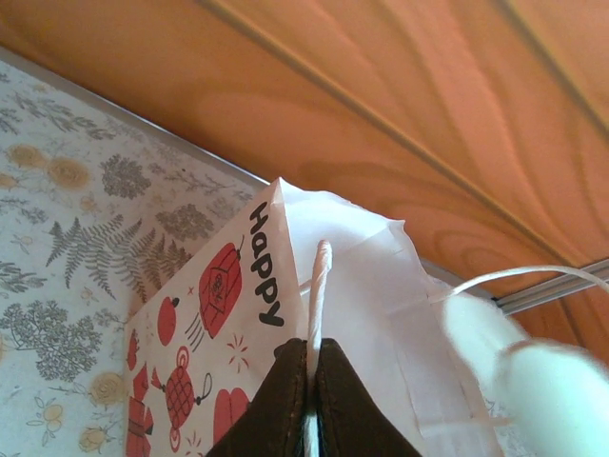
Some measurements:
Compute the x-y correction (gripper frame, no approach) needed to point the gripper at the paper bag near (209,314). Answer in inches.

left 2.3 in; down 2.6 in

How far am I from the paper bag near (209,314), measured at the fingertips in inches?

5.2 in

